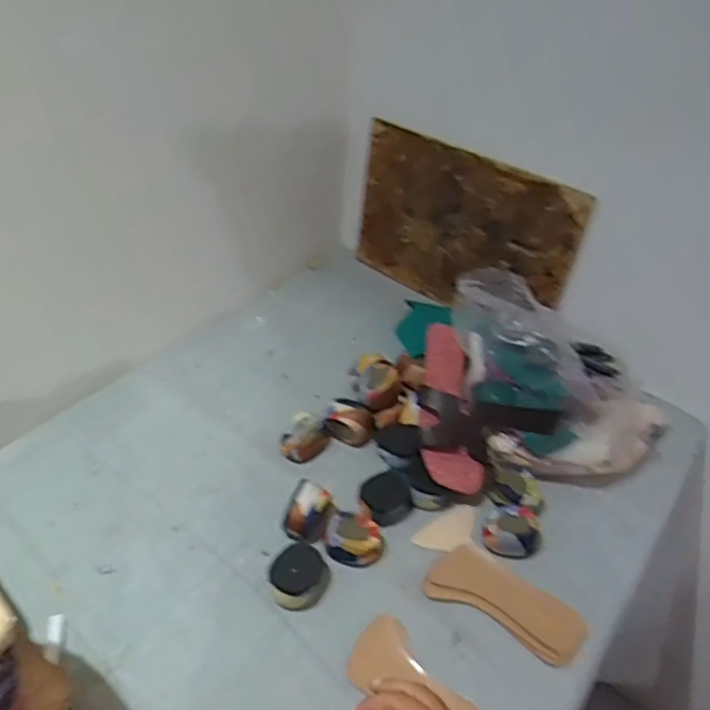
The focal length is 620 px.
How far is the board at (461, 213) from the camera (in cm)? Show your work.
Opposite edges: (363, 192), (573, 266)
Actual span ≈ 35.3 cm
Apparent span = √((573 − 363)² + (266 − 192)²) = 223 px
Depth = focal length × actual span ÷ apparent span = 620 × 35.3 ÷ 223 = 98.1 cm
